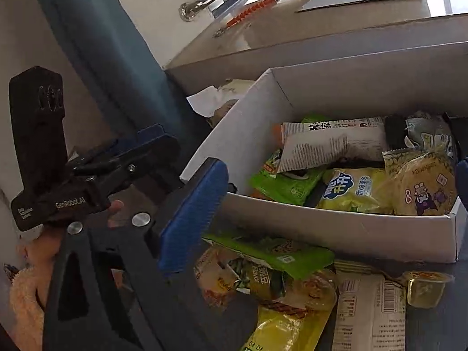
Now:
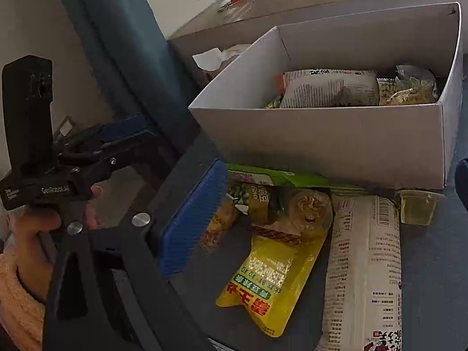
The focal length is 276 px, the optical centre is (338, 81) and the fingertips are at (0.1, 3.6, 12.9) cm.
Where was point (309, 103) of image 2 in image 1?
[310, 163]
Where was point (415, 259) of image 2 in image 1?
[420, 339]
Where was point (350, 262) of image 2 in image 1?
[353, 348]
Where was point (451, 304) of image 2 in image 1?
out of view
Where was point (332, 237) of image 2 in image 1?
[336, 318]
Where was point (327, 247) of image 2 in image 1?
[332, 326]
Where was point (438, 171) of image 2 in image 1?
[449, 252]
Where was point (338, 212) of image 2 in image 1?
[342, 293]
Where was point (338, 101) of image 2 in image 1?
[342, 157]
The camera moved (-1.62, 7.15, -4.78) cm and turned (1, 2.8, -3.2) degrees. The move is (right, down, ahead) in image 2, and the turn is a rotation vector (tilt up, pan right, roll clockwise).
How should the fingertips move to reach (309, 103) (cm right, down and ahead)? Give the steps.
Same point in image 1: (310, 163)
Lens distortion: small
With the camera's turn undone = (310, 163) rotated by (-1, -2.8, 3.2) degrees = (291, 167)
Shift in y = 167 − 103 = 64 px
Pixels from centre = 167 − 81 = 86 px
Depth = (focal length × move down − pixels from centre × move ahead) ÷ shift = (276 × 7.15 − 86 × (-4.78)) ÷ 64 = (1973.4 − (-411.08)) ÷ 64 = 2384.48 ÷ 64 = 37.3 cm
Right of the camera = (x − centre x) × depth ÷ focal length = (309 − 338) × 37.3 ÷ 276 = -3.9 cm
Down from the camera = (y − centre y) × depth ÷ focal length = (103 − 81) × 37.3 ÷ 276 = 3.0 cm
Offset = (right, down, depth) − fingertips = (-3.9, 3.0, 37.3) − (0.1, 3.6, 12.9) = (-4.0, -0.6, 24.4) cm
Would closing now pinch that exact spot? no
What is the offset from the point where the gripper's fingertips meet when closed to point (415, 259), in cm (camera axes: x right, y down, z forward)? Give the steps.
Same point in image 1: (420, 339)
Lens distortion: too large to triangulate
Depth by eye ≈ 20.5 cm
Right of the camera ≈ 6.9 cm
Down from the camera ≈ 16.1 cm
Offset = (right, down, depth) − fingertips = (6.9, 16.1, 20.5) − (0.1, 3.6, 12.9) = (6.8, 12.5, 7.6) cm
Would closing now pinch that exact spot? no
